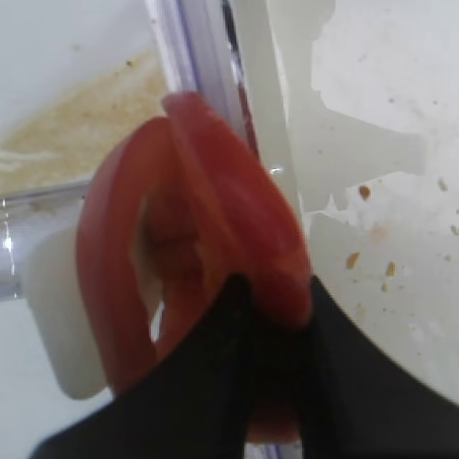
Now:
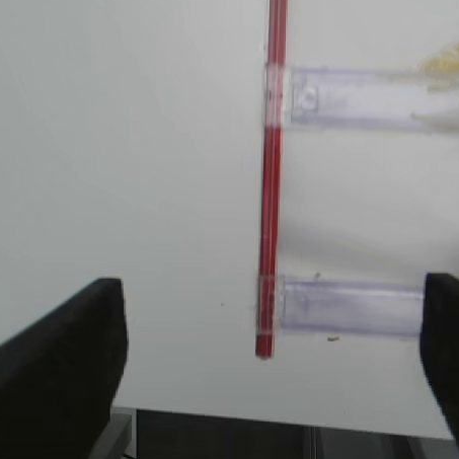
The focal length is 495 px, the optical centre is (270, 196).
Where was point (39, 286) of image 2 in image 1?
out of view
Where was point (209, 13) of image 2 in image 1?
out of view
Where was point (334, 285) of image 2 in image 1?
out of view
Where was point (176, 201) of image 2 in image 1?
out of view
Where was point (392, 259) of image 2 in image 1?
out of view
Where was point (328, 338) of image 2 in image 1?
out of view
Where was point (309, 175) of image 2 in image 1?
out of view
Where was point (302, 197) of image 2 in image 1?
out of view
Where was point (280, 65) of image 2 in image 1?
out of view
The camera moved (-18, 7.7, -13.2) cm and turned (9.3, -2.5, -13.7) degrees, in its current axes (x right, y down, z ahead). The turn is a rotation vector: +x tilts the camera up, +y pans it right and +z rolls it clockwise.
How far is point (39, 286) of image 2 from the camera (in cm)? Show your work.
In image 1: out of view, so can't triangulate
Estimated depth ≈ 33.9 cm
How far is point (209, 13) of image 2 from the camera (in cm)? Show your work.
In image 1: out of view, so can't triangulate
Estimated depth ≈ 29.9 cm
